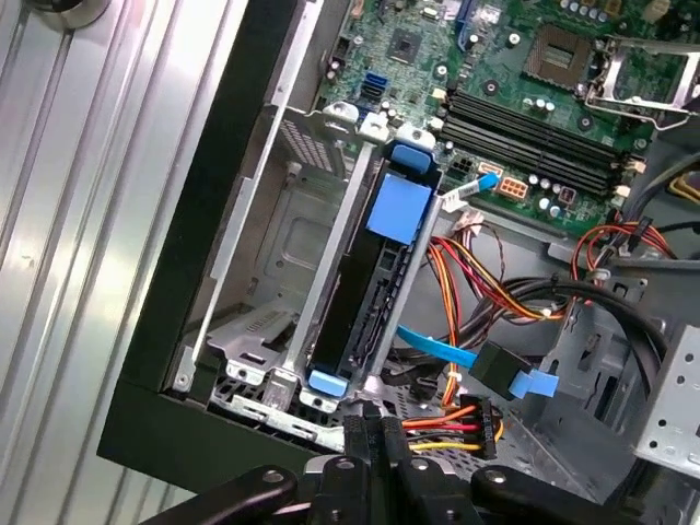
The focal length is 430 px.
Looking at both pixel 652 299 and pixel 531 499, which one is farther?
pixel 652 299

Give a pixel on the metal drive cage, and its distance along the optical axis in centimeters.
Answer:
(280, 246), 34.4 centimeters

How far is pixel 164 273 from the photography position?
0.175m

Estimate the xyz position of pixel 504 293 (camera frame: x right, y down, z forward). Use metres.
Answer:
(0.095, 0.016, 0.265)

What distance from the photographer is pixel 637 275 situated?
0.916 feet

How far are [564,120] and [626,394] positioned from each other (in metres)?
0.207

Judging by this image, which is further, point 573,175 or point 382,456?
point 573,175

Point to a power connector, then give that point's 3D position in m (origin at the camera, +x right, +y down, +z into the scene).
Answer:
(466, 426), at (0.045, 0.061, 0.167)

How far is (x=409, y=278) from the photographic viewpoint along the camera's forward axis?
199 millimetres

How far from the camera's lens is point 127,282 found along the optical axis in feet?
1.168

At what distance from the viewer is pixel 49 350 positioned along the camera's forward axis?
1.179 ft

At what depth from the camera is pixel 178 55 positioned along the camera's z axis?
0.347m

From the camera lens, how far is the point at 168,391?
0.181 metres

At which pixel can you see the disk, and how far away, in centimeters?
(373,287), 19.3 centimeters

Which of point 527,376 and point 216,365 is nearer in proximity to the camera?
point 527,376

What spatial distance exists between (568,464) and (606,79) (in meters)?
0.271

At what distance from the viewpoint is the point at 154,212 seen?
0.353m

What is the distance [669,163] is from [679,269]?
13.2 centimetres

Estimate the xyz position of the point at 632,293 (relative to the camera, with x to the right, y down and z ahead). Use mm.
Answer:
(189, 17, 287)

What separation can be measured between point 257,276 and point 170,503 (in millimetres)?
210
